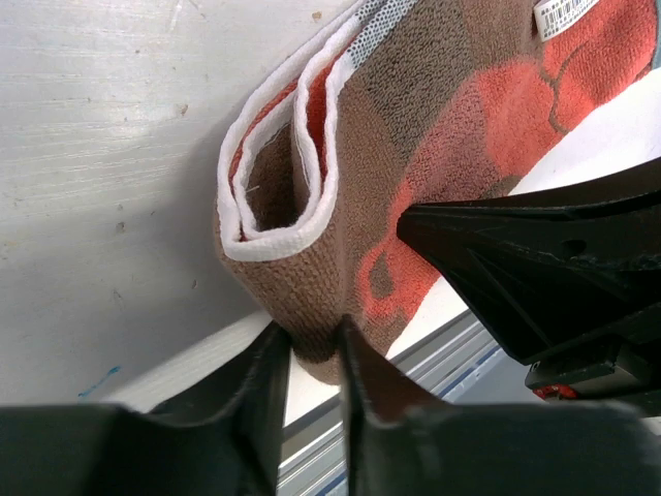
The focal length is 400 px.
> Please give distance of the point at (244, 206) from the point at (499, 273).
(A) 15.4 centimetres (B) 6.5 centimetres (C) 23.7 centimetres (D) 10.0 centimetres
(D) 10.0 centimetres
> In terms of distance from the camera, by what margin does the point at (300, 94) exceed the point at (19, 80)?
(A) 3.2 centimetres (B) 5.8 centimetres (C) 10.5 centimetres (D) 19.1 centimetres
(A) 3.2 centimetres
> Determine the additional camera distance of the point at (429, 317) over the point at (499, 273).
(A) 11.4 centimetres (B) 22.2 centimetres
(A) 11.4 centimetres
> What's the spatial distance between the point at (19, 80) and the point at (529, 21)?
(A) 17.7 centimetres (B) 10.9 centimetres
(A) 17.7 centimetres
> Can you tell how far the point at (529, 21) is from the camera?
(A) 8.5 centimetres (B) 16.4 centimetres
(B) 16.4 centimetres
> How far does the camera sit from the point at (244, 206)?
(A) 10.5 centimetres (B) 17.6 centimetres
(A) 10.5 centimetres
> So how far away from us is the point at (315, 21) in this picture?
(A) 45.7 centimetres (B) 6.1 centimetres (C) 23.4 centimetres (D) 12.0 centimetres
(D) 12.0 centimetres
